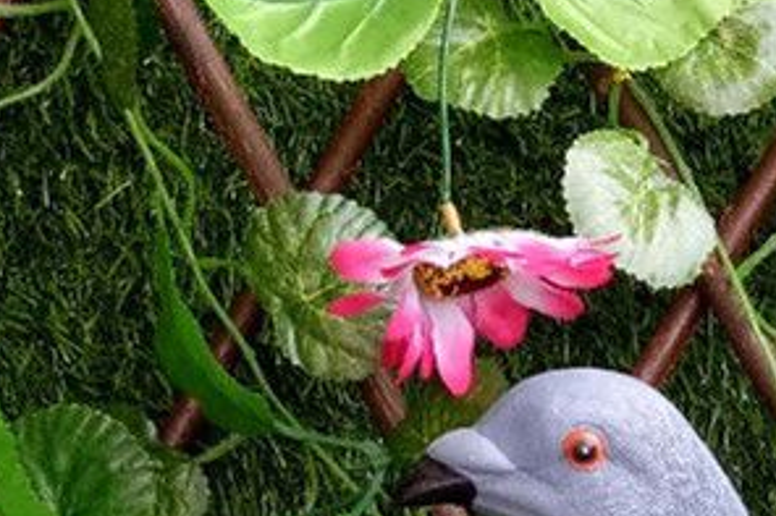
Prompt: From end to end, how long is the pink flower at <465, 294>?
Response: Probably 0.076 m.

